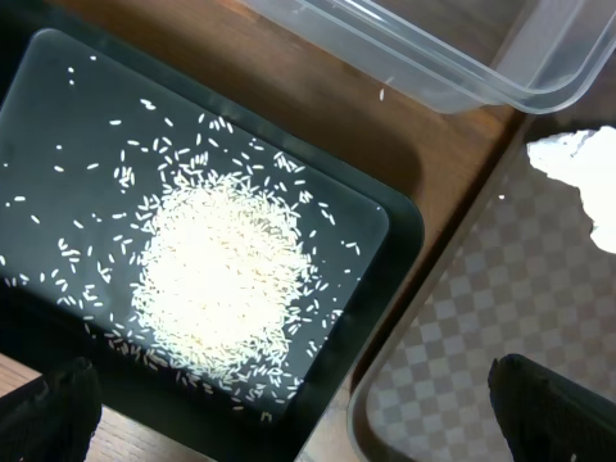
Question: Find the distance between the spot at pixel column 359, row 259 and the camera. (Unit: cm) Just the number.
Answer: 26.5

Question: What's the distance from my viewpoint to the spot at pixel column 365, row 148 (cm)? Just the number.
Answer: 25.9

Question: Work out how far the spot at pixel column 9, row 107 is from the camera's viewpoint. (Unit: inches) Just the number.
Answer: 9.7

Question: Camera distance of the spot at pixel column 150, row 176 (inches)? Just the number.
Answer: 10.0

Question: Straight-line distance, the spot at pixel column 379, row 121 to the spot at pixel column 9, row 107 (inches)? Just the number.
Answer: 9.0

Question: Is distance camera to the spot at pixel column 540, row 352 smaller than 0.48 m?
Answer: Yes

